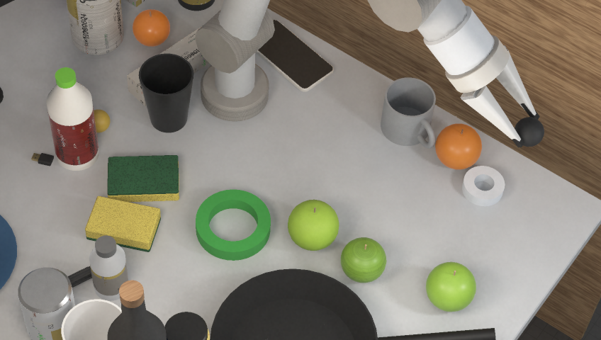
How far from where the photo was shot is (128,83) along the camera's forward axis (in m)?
2.162

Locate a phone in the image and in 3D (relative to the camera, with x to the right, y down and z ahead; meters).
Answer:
[295, 59], at (-0.009, -0.188, 2.229)

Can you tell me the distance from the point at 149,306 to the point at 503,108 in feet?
2.757

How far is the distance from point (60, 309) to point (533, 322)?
4.329ft

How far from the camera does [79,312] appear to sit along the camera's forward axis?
1836 mm

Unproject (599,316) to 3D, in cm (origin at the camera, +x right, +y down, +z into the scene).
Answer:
(64.9, 31.7, 285.2)

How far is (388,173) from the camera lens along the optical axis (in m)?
2.107

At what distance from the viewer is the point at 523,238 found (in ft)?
6.714

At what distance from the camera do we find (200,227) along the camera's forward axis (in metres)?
2.004

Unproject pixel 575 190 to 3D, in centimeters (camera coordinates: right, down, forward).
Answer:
(44.0, 3.2, 210.5)

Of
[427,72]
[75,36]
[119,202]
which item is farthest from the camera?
[427,72]

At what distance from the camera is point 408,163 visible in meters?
2.122

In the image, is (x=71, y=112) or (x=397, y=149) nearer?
(x=71, y=112)

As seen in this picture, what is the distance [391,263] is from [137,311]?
0.510 m

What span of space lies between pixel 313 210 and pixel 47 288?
1.349ft

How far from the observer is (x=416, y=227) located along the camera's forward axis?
2.049 metres

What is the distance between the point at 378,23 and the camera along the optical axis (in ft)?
8.208

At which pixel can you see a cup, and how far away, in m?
(166, 81), 2.129 m

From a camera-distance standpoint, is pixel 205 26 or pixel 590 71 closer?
pixel 205 26
